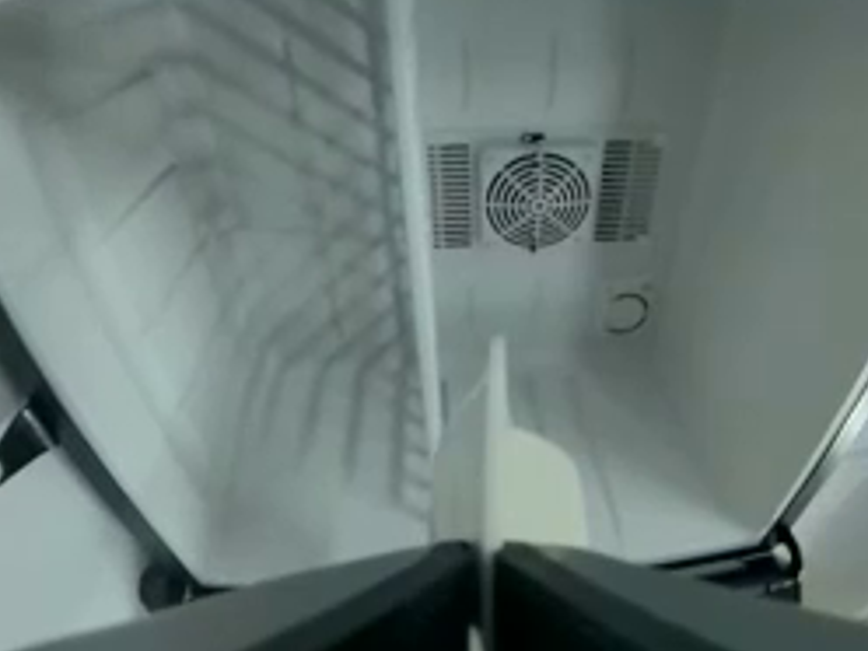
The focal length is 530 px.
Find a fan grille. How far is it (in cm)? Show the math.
Pixel: (540, 197)
Opposite edges: (484, 201), (589, 201)
Span in pixels = 589 - 484 = 105 px
True span: about 8.2 cm
Depth = focal length * true span / span in pixels = 530 * 8.2 / 105 = 41.4 cm
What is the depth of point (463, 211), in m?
0.41
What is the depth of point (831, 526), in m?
1.94
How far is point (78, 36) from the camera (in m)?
0.21
